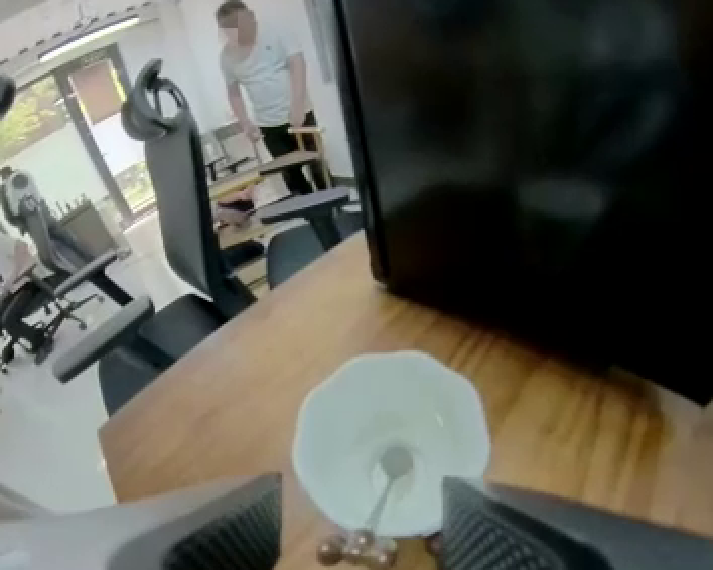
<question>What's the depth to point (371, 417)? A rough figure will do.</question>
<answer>0.18 metres</answer>
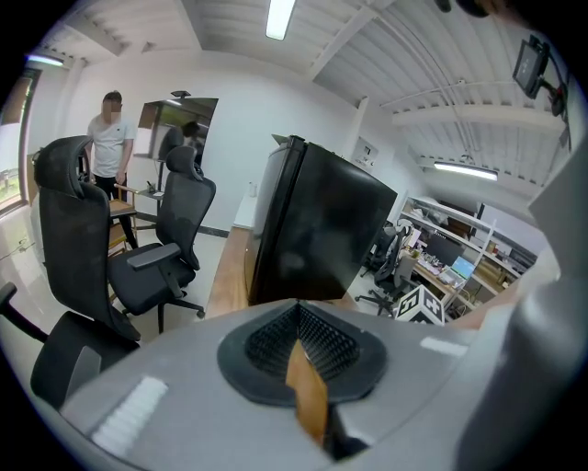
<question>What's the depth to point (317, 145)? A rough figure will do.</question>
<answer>0.26 metres</answer>
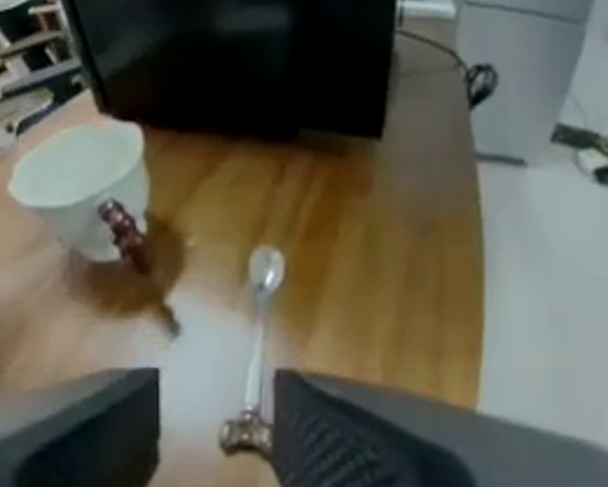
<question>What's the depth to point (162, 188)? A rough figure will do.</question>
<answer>0.32 metres</answer>
